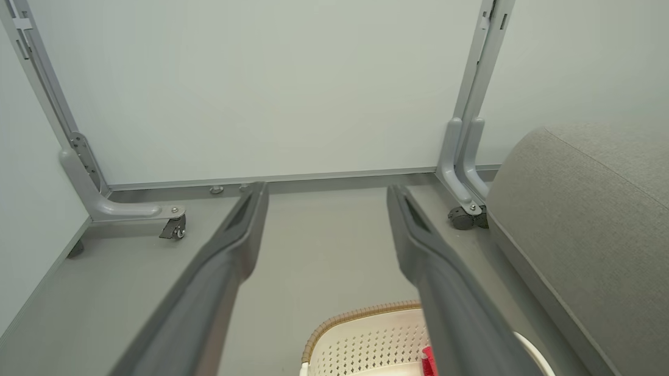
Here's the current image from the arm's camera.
Subtracting the depth of the spot at pixel column 104, row 19 from that of the spot at pixel column 91, row 196 gives 8.6 cm.
The distance from the camera to the spot at pixel column 309, row 221 is 81.2 cm.
Looking at the spot at pixel column 587, row 140 and the spot at pixel column 345, row 82, what sits nearer the lens is the spot at pixel column 587, row 140.
Measured point to point, the spot at pixel column 91, row 196 and the spot at pixel column 104, row 19 are 37.8 cm apart.
